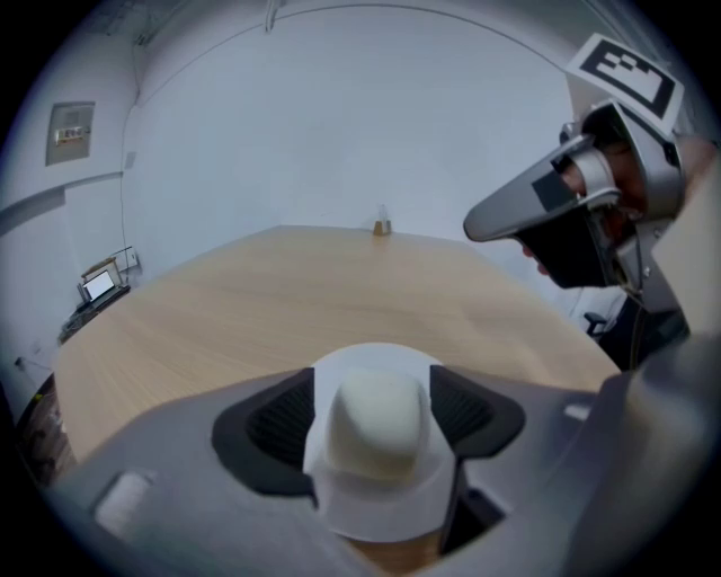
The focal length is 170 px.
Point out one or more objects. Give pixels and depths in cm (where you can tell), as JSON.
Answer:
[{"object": "small holder", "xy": [383, 227], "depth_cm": 69.8}, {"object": "white plate", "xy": [371, 513]}]

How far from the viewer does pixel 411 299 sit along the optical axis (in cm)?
28.0

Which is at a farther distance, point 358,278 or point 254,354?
point 358,278

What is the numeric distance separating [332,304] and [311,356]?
3.75 inches

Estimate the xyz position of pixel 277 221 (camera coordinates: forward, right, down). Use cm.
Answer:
(79.2, -45.1, -33.8)

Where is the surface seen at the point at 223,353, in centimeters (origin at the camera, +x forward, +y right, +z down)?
(15.0, -15.7, 7.4)

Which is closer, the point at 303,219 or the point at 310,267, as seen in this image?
the point at 310,267

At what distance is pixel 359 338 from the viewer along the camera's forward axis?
0.642 feet

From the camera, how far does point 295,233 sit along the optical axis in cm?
63.2

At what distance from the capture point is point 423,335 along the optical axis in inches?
8.13

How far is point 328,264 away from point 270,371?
27.1cm

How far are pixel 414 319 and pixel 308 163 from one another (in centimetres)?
81.3

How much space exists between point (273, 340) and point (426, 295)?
247 millimetres

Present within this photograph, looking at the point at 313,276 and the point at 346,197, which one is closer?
the point at 313,276

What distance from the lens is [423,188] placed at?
68.7 centimetres

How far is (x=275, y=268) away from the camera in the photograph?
0.340 metres

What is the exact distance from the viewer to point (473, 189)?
2.157 feet

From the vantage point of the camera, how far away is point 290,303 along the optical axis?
0.795 ft
